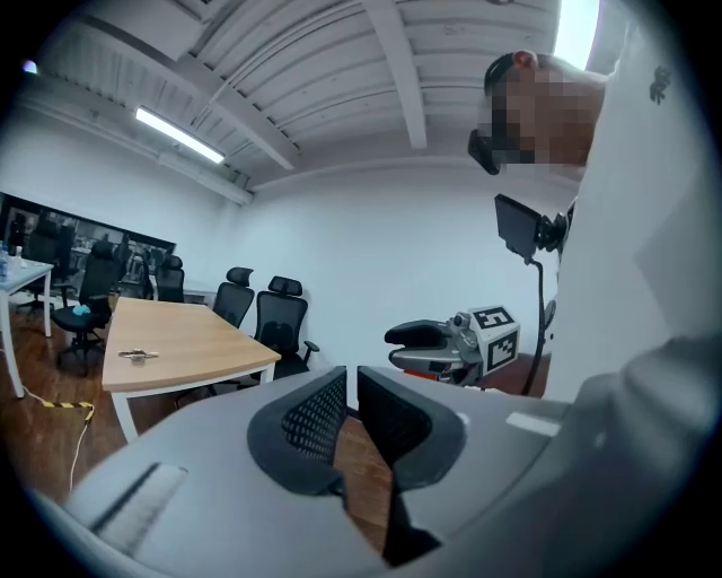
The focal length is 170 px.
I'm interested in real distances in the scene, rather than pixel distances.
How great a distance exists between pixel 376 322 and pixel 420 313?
0.342 metres

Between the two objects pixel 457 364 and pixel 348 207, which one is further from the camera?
pixel 348 207

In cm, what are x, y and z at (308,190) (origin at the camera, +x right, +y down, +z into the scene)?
(-55.7, -109.3, 171.5)

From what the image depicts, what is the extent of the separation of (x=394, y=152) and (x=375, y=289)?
1251mm

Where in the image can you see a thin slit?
(350, 401)

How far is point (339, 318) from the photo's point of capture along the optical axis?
1.429 m

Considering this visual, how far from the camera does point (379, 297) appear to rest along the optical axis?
132.8 centimetres

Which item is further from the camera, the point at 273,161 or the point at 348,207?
the point at 273,161

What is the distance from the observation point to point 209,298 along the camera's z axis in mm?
2211

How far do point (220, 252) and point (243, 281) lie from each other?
1726mm

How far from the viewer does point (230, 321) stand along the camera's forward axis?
1.108 metres

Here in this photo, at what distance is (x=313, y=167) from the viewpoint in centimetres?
161.6

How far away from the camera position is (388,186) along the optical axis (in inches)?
54.37

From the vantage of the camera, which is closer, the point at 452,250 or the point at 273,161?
the point at 452,250

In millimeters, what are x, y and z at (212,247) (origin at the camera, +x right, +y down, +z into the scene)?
(-2437, -679, 2314)

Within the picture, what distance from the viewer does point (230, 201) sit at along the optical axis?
7.429 ft

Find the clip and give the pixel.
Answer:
(138, 355)

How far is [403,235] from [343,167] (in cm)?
96.8

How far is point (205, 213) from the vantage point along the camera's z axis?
2.075 meters
